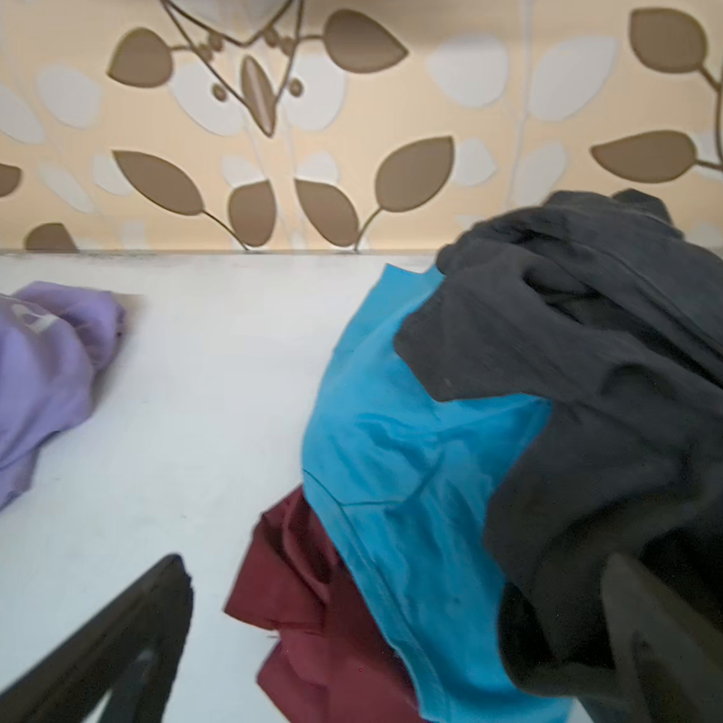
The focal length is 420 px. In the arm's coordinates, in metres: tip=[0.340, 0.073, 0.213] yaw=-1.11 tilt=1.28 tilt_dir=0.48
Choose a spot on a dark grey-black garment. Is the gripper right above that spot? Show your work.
Dark grey-black garment: at (717, 460)
Going straight down, the gripper lands at: (417, 707)
Gap right in the image ≈ 0.126 m
Gap up in the image ≈ 0.056 m
Image right, in the arm's axes = (cos(yaw), sin(yaw)) = (cos(-1.11), sin(-1.11)) = (0.445, -0.896)
Image up, in the arm's axes = (-sin(yaw), cos(yaw)) = (0.896, 0.445)
Move = gap right × image right + gap up × image up = 0.126 × (0.445, -0.896) + 0.056 × (0.896, 0.445) = (0.106, -0.088) m
Target = tip + move = (0.340, 0.073) + (0.106, -0.088) = (0.446, -0.015) m
Distance to move = √(0.106² + (-0.088)²) = 0.138 m
Lined up (within 0.02 m)? 0.138 ≥ 0.02, so no
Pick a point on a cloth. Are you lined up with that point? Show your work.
Cloth: at (331, 677)
Going straight down, the gripper lands at: (417, 707)
Gap right in the image ≈ -0.046 m
Gap up in the image ≈ 0.013 m
Image right, in the arm's axes = (cos(yaw), sin(yaw)) = (cos(-1.11), sin(-1.11)) = (0.445, -0.896)
Image up, in the arm's axes = (-sin(yaw), cos(yaw)) = (0.896, 0.445)
Move = gap right × image right + gap up × image up = -0.046 × (0.445, -0.896) + 0.013 × (0.896, 0.445) = (-0.009, 0.047) m
Target = tip + move = (0.340, 0.073) + (-0.009, 0.047) = (0.331, 0.120) m
Distance to move = √((-0.009)² + 0.047²) = 0.048 m
Lined up (within 0.02 m)? 0.048 ≥ 0.02, so no
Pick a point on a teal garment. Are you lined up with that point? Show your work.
Teal garment: at (410, 460)
Going straight down, the gripper lands at: (417, 707)
Gap right in the image ≈ 0.002 m
Gap up in the image ≈ 0.116 m
Image right, in the arm's axes = (cos(yaw), sin(yaw)) = (cos(-1.11), sin(-1.11)) = (0.445, -0.896)
Image up, in the arm's axes = (-sin(yaw), cos(yaw)) = (0.896, 0.445)
Move = gap right × image right + gap up × image up = 0.002 × (0.445, -0.896) + 0.116 × (0.896, 0.445) = (0.105, 0.050) m
Target = tip + move = (0.340, 0.073) + (0.105, 0.050) = (0.445, 0.123) m
Distance to move = √(0.105² + 0.050²) = 0.116 m
Lined up (within 0.02 m)? 0.116 ≥ 0.02, so no
